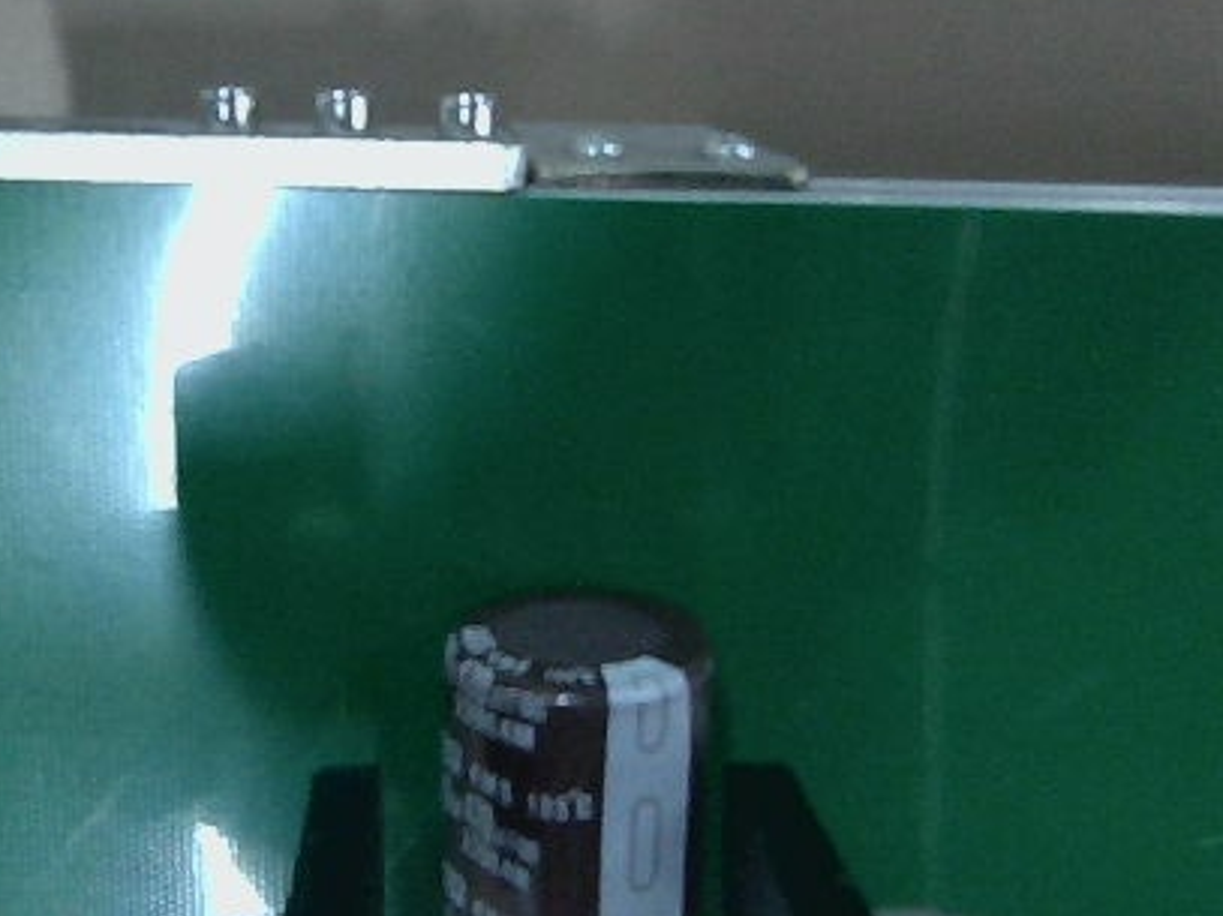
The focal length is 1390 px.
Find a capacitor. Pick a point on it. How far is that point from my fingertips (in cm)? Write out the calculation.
Where the fingertips would meet: at (548, 849), depth ~ 16.0 cm
Capacitor: at (575, 728), depth ~ 14.5 cm
Ahead = object depth - fingertip depth = 14.5 - 16.0 = -1.5 cm
Right of the fingertips ~ 0.2 cm
Down from the fingertips ~ -1.8 cm
Total distance = sqrt(ahead**2 + right**2 + down**2) = sqrt((-1.5)**2 + 0.2**2 + (-1.8)**2) = 2.4 cm
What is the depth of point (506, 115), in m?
0.229
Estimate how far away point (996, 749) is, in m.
0.175
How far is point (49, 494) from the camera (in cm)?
16.7
